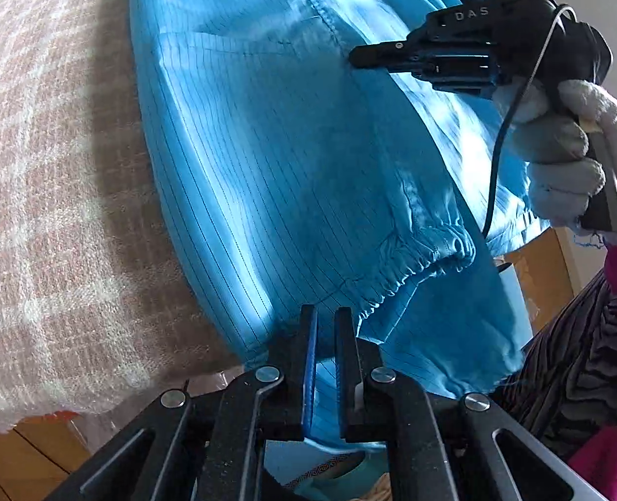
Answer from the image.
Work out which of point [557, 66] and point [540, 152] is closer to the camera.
Point [557, 66], it seems.
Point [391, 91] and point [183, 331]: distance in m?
Somewhere around 0.180 m.
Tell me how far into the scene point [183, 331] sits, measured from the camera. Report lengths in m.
The camera is 0.140 m from point [183, 331].
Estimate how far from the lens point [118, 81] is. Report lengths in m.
The depth is 0.149 m.
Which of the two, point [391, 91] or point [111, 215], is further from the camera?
Point [391, 91] is the farther one.
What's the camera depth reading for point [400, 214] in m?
Its depth is about 0.152 m.
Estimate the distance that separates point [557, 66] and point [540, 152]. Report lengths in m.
About 0.052 m.
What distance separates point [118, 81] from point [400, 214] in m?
Estimated: 0.196 m.
